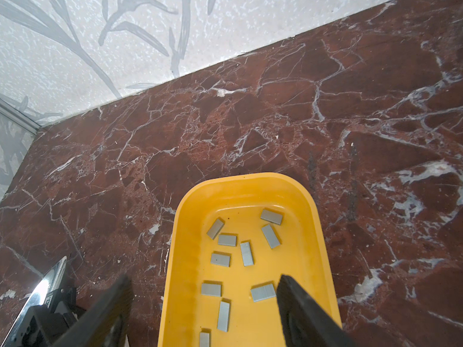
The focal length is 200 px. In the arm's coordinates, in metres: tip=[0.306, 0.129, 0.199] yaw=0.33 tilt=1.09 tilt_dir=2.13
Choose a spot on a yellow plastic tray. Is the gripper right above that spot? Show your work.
Yellow plastic tray: pixel (232, 199)
Spot straight below the gripper: (262, 298)
Error right in the picture ≈ -0.021 m
Error up in the picture ≈ 0.115 m
Picture right, in the arm's axes = (cos(yaw), sin(yaw)) = (cos(0.33), sin(0.33)) = (0.946, 0.324)
Picture up, in the arm's axes = (-sin(yaw), cos(yaw)) = (-0.324, 0.946)
Move = error right × picture right + error up × picture up = -0.021 × (0.946, 0.324) + 0.115 × (-0.324, 0.946) = (-0.057, 0.102) m
New position = tip + move = (0.306, 0.129) + (-0.057, 0.102) = (0.249, 0.231) m
Distance to move = √((-0.057)² + 0.102²) = 0.117 m
Lined up (within 0.02 m)? 0.117 ≥ 0.02, so no
